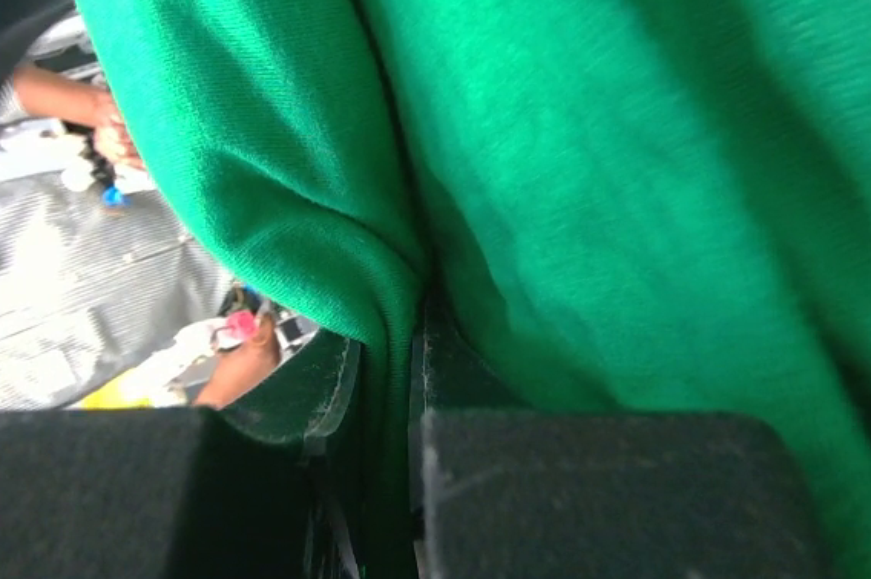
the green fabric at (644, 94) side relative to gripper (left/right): right
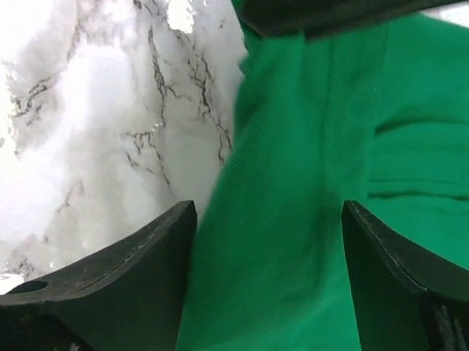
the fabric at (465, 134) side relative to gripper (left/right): right
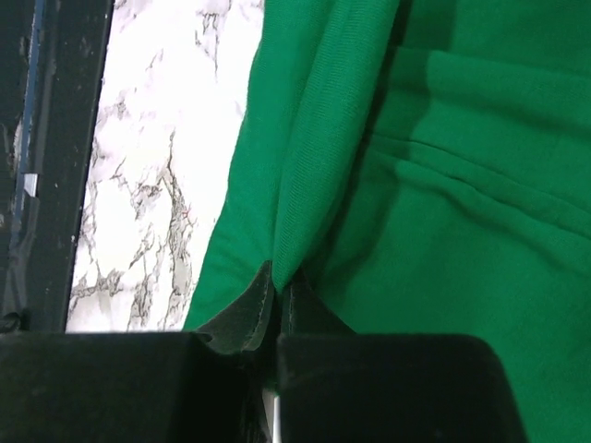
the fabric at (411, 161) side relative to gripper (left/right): right
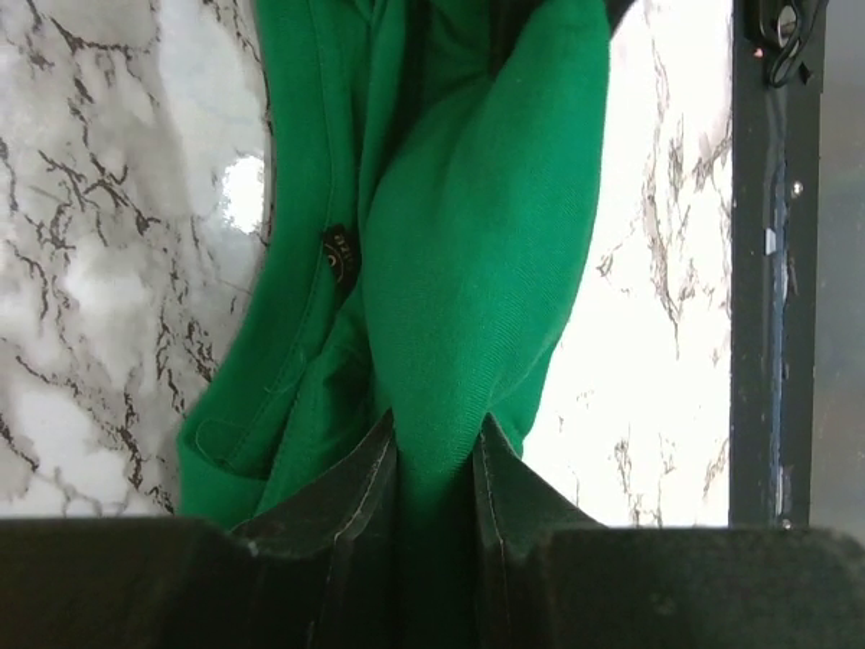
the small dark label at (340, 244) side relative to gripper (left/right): left
